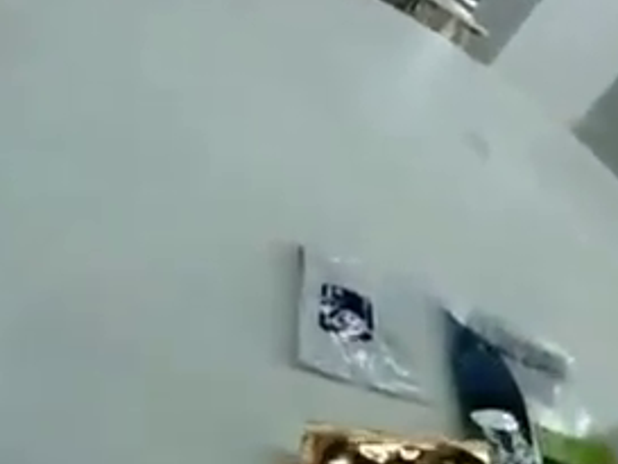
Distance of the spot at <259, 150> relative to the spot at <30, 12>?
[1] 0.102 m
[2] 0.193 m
2
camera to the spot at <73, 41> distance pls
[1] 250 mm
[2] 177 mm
1
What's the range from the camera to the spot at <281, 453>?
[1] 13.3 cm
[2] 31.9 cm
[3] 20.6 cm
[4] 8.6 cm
1
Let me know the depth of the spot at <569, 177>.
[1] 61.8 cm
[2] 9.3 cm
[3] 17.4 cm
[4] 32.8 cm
1
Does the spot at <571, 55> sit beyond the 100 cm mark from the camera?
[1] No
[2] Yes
2
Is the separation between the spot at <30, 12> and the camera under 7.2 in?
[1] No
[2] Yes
1
